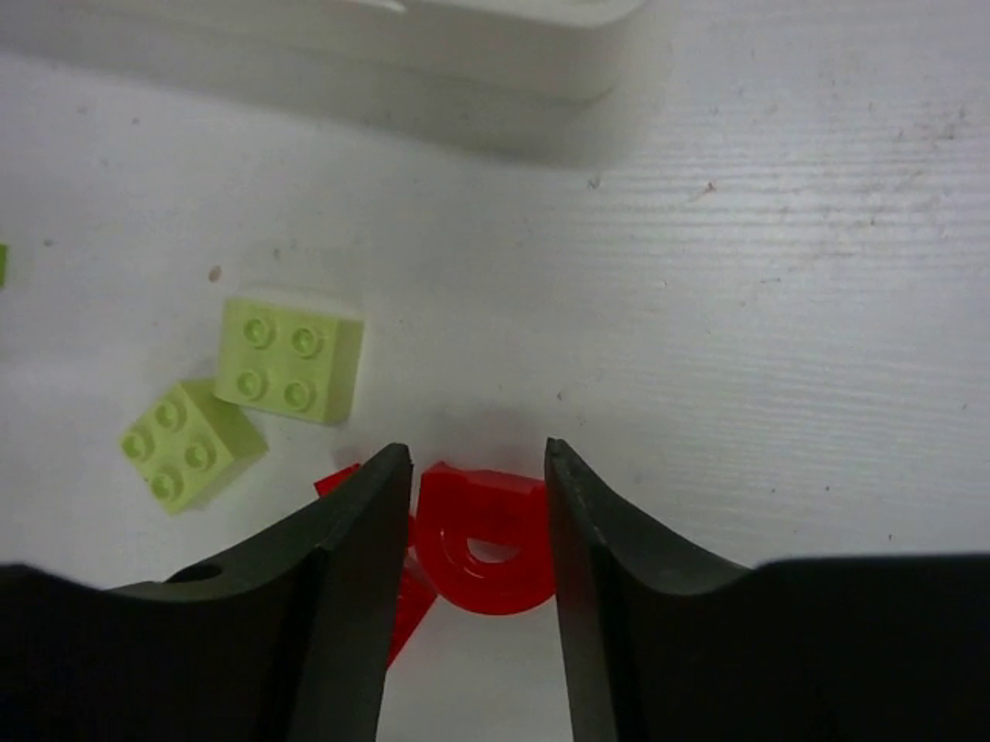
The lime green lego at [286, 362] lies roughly 7.1 cm from the fingertips.
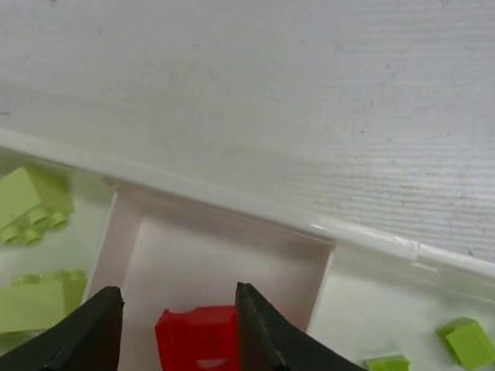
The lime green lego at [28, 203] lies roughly 9.0 cm from the fingertips.
